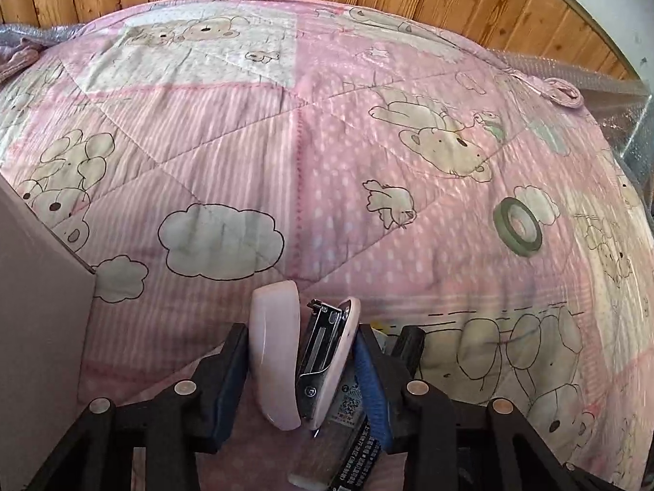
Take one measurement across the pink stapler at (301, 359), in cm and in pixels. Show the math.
True span ≈ 3.6 cm
Edges: (249, 345), (342, 370)
Span in the image = √((342 − 249)² + (370 − 345)²) = 96 px
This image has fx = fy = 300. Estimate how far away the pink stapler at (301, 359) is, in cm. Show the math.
Depth = focal length × true span / span in the image = 300 × 3.6 / 96 = 11.2 cm
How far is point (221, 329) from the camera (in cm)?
13.1
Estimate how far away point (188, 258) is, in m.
0.144
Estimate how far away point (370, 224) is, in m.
0.166
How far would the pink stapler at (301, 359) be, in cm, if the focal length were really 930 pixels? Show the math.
Depth = focal length × true span / span in the image = 930 × 3.6 / 96 = 34.9 cm
